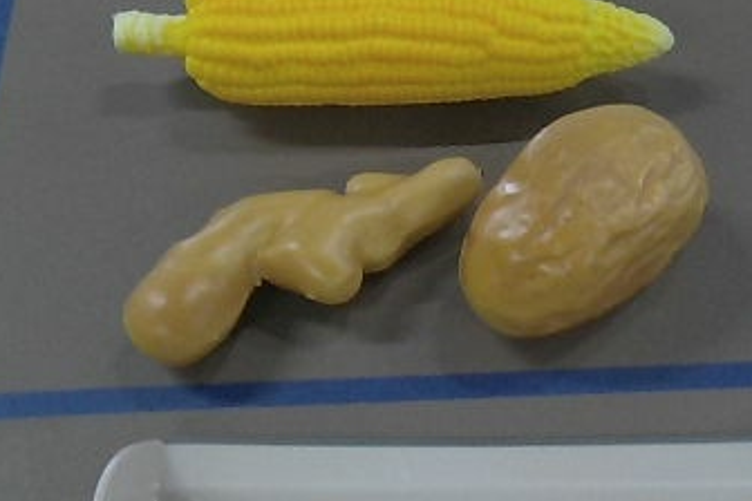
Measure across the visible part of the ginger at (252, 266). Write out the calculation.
Real size ≈ 13.2 cm
Edges: (124, 317), (480, 177)
Size in pixels = √((480 − 124)² + (317 − 177)²) = 383 px
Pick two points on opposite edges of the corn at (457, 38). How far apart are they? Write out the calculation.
Real size ≈ 21.1 cm
Edges: (115, 38), (672, 38)
Size in pixels = 672 − 115 = 557 px
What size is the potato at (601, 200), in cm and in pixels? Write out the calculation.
Real size ≈ 8.9 cm
Edges: (483, 319), (674, 128)
Size in pixels = √((674 − 483)² + (319 − 128)²) = 270 px
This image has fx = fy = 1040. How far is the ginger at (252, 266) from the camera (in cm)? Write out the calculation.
Depth = focal length × real size ÷ size in pixels = 1040 × 13.2 ÷ 383 = 35.8 cm
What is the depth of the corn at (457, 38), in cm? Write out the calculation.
Depth = focal length × real size ÷ size in pixels = 1040 × 21.1 ÷ 557 = 39.4 cm
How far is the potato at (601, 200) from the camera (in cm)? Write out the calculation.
Depth = focal length × real size ÷ size in pixels = 1040 × 8.9 ÷ 270 = 34.3 cm
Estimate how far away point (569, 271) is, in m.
0.329
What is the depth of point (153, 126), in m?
0.414
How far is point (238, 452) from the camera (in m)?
0.347
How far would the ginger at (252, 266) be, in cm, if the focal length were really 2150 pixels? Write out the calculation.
Depth = focal length × real size ÷ size in pixels = 2150 × 13.2 ÷ 383 = 74.1 cm
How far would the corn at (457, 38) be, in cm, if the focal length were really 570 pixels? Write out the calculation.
Depth = focal length × real size ÷ size in pixels = 570 × 21.1 ÷ 557 = 21.6 cm
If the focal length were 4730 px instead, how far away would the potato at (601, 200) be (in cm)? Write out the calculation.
Depth = focal length × real size ÷ size in pixels = 4730 × 8.9 ÷ 270 = 155.9 cm
